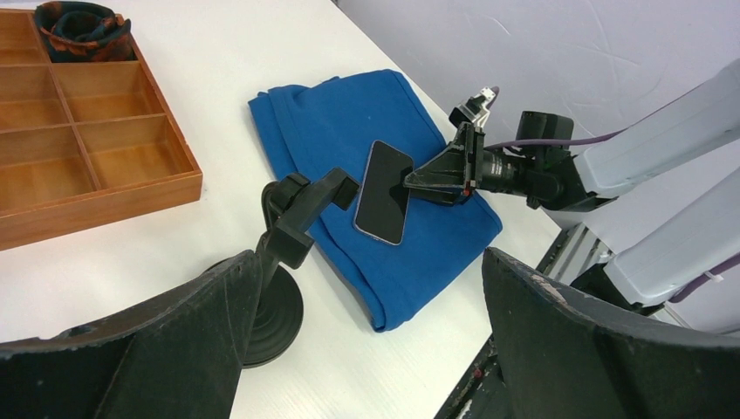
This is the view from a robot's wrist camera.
**Question:** How far away from the viewer does the surface at (146, 252) sit in meters? Tell me briefly.
**Answer:** The surface at (146, 252) sits about 0.368 metres away.

**Question:** What's the depth to the surface at (599, 247) in meters? Tell me briefly.
**Answer:** The surface at (599, 247) sits about 0.706 metres away.

**Question:** Given 1 metre, is the surface at (188, 30) nearer the camera than that? Answer yes or no.
**Answer:** yes

**Question:** Camera-to-surface at (85, 197) range in meters? Tell me briefly.
**Answer:** Approximately 0.327 metres.

